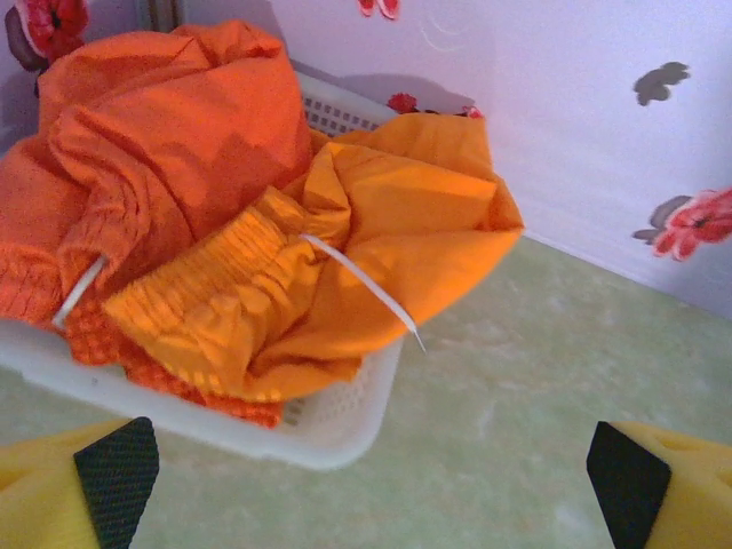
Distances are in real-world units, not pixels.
Prompt: distance from point (518, 390) to point (178, 412)?
Response: 31.7 centimetres

Prompt: Point (178, 412) — depth?
Response: 25.4 centimetres

Prompt: Tell me the distance between the camera and point (487, 118).
Response: 45.9 centimetres

Prompt: Calculate the distance from point (98, 268) to point (334, 419).
Response: 18.5 centimetres

Prompt: Judging by depth only, is point (518, 390) nearer to the viewer than point (231, 404)?
Response: No

Prompt: I want to know how far point (404, 151) is from the camera.
Response: 40.7 centimetres

